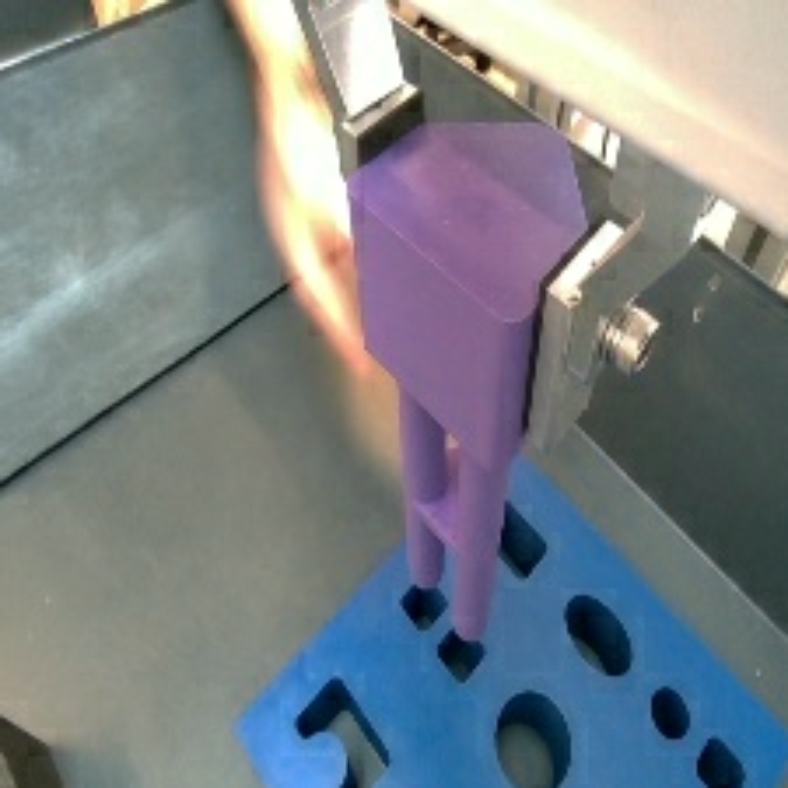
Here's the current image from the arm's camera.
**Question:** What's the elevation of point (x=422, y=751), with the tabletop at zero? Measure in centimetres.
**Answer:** 4.9 cm.

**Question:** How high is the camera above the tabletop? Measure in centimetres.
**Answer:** 36.8 cm.

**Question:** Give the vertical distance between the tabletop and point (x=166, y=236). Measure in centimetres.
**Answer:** 6.2 cm.

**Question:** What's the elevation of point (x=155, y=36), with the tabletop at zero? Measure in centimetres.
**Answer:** 17.0 cm.

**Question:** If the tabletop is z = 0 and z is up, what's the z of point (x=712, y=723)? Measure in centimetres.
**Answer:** 4.8 cm.

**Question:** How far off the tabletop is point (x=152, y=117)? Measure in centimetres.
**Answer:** 12.8 cm.

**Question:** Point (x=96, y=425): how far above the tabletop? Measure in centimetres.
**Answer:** 0.0 cm.

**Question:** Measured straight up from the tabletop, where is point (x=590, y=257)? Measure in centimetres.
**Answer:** 29.6 cm.

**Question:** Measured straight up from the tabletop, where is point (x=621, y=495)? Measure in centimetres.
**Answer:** 0.0 cm.

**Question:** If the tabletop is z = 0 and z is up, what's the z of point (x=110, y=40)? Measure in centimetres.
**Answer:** 17.5 cm.

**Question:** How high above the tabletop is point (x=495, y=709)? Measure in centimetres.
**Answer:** 4.8 cm.

